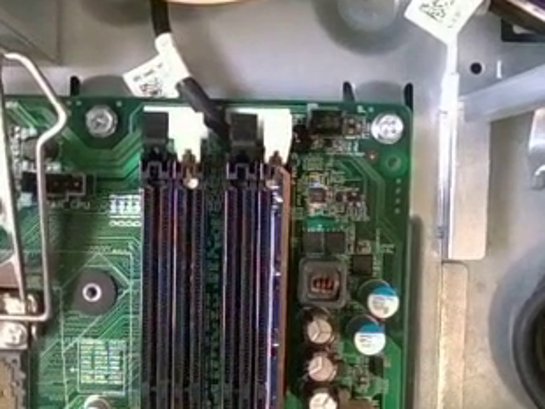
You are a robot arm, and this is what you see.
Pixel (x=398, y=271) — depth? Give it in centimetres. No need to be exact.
About 18 cm.
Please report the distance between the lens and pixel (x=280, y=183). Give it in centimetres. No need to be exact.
It's roughly 16 cm from the lens.
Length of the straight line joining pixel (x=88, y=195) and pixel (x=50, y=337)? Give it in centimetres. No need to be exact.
approx 4 cm
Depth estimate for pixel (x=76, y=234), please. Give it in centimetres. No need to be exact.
Depth: 17 cm.
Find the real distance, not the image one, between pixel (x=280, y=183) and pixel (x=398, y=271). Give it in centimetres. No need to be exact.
About 4 cm.
